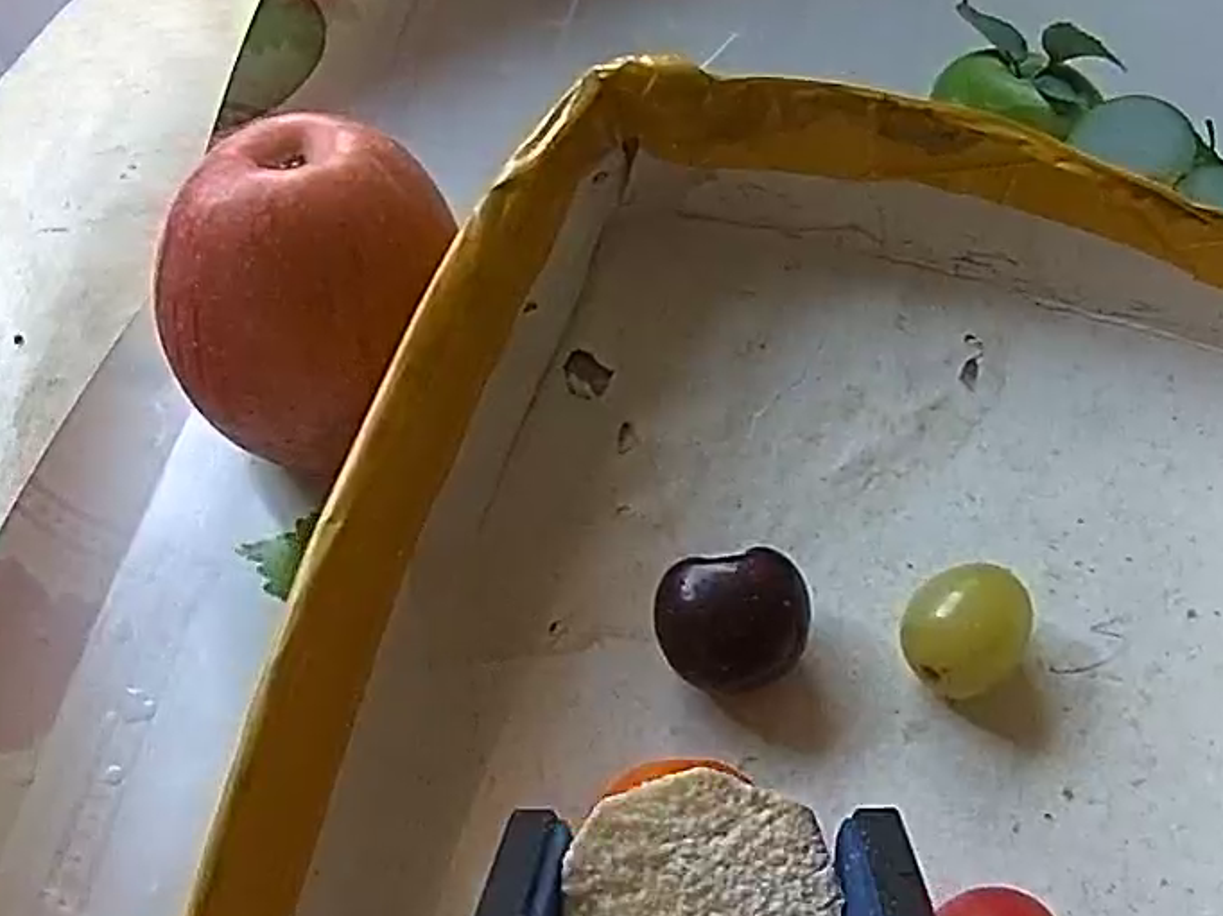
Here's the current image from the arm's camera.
What gripper opening do I need for the dark round fruit seen at x=730, y=624?
Answer: 2.8 centimetres or so.
Which of the pale cut chunk seen at x=700, y=884 and the green grape seen at x=969, y=624 is the camera farther from?
Answer: The green grape, I'd say.
If I'm looking through this camera, how far away is the dark round fruit seen at x=730, y=624?
Answer: 19.7 centimetres from the camera.
